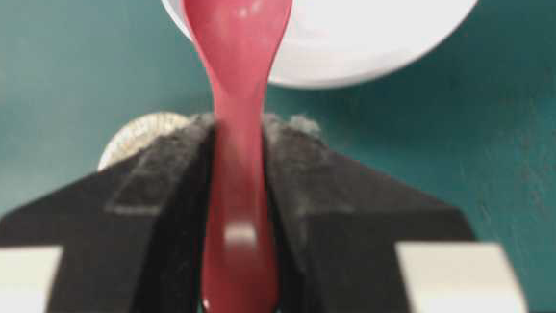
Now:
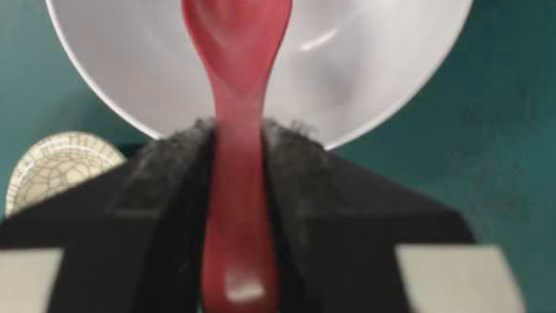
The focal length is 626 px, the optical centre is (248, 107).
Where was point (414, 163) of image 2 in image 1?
[459, 137]
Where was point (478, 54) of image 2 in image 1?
[499, 46]
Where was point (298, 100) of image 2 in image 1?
[359, 62]
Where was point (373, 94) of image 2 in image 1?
[424, 37]
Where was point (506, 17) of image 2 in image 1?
[516, 18]
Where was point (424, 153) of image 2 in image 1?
[467, 129]
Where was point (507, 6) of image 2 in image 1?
[515, 9]
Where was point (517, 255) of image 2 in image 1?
out of view
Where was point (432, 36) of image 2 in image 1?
out of view
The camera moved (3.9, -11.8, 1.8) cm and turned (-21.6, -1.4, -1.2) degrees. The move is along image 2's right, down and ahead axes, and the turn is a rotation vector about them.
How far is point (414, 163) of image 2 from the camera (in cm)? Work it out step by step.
Same point in image 1: (459, 137)
Lens distortion: small
Without the rotation = (459, 137) rotated by (21.6, 1.4, 1.2) degrees = (490, -103)
Shift in y = -103 - 163 = -266 px
Pixels from centre = -103 - 107 = -210 px
Depth = (focal length * move down - pixels from centre * move ahead) / shift = (626 * (-11.8) - (-210) * 1.8) / (-266) = (-7386.8 - (-378)) / (-266) = -7008.8 / (-266) = 26.3 cm
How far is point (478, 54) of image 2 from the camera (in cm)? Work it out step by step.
Same point in image 1: (499, 46)
Lens distortion: small
Without the rotation = (499, 46) rotated by (21.6, 1.4, 1.2) degrees = (552, -210)
Shift in y = -210 - 54 = -264 px
Pixels from centre = -210 - 107 = -317 px
Depth = (focal length * move down - pixels from centre * move ahead) / shift = (626 * (-11.8) - (-317) * 1.8) / (-264) = (-7386.8 - (-570.6)) / (-264) = -6816.2 / (-264) = 25.8 cm
